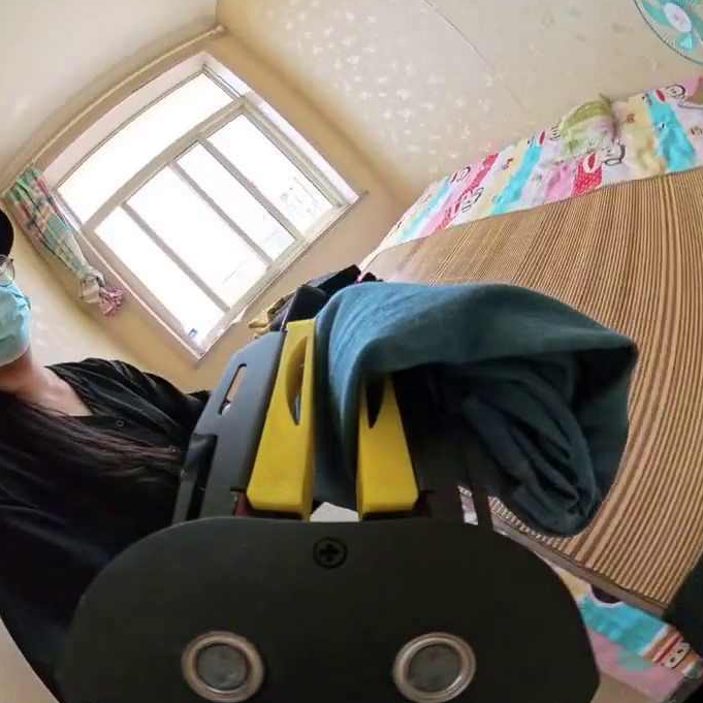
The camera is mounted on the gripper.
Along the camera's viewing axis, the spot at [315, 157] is two hundred six centimetres out.
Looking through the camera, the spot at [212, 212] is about one hundred ninety-eight centimetres away.
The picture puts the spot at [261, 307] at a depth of two hundred ten centimetres.
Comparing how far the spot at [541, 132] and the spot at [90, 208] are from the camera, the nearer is the spot at [541, 132].
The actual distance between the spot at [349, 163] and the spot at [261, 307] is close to one hundred forty centimetres.
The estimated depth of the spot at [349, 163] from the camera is two hundred ten centimetres.
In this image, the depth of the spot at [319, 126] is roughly one hundred ninety-six centimetres.
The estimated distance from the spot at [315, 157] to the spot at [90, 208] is one hundred ninety-seven centimetres.
